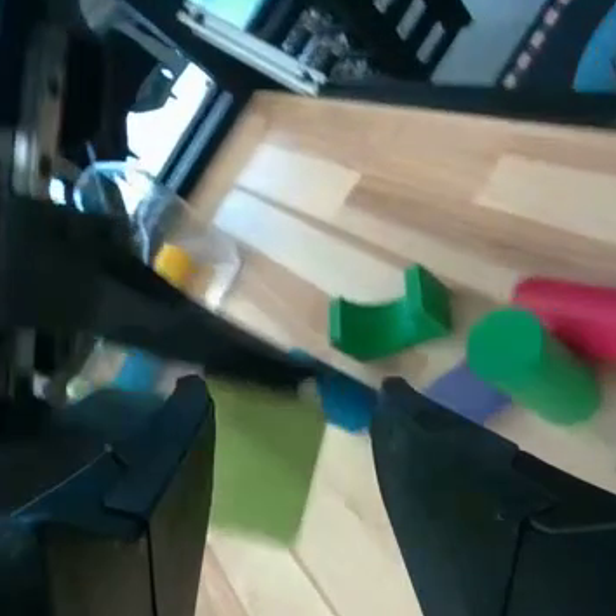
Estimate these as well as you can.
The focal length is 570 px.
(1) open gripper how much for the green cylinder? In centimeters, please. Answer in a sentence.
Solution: I'd say 2.6 centimeters.
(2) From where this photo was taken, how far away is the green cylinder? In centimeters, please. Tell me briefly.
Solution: Estimated at 19.9 centimeters.
